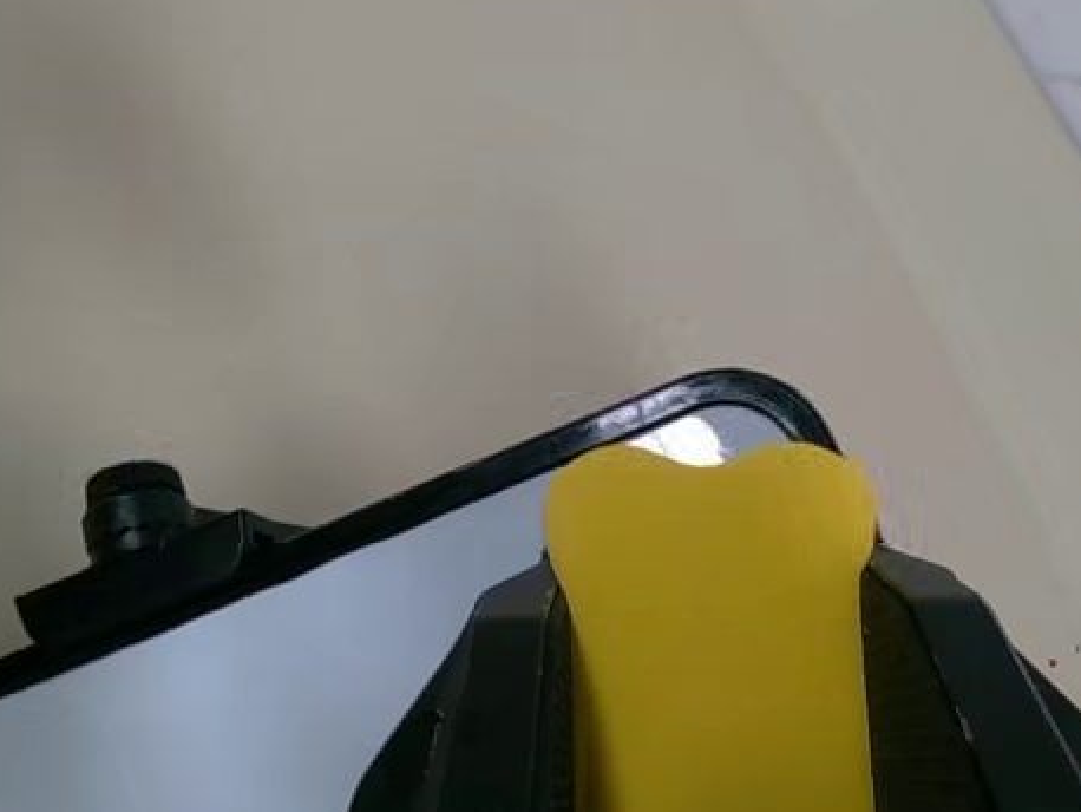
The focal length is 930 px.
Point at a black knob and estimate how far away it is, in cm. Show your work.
Position in the image: (140, 506)
Edge pixels: (83, 520), (185, 492)
Apparent size = sqrt((185 - 83)^2 + (520 - 492)^2) = 106 px
Actual size ≈ 1.4 cm
Depth = focal length * actual size / apparent size = 930 * 1.4 / 106 = 12.3 cm
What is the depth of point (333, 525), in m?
0.124
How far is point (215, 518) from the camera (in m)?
0.123
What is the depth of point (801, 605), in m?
0.087
